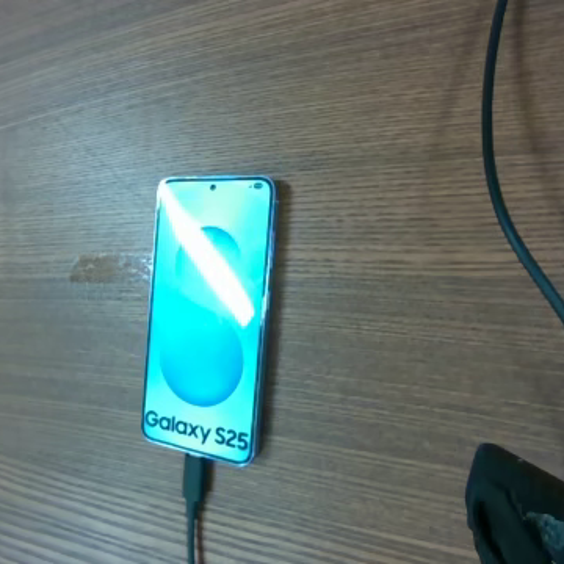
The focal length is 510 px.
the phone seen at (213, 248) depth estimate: 26.9 centimeters.
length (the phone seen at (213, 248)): 14.7 centimeters.
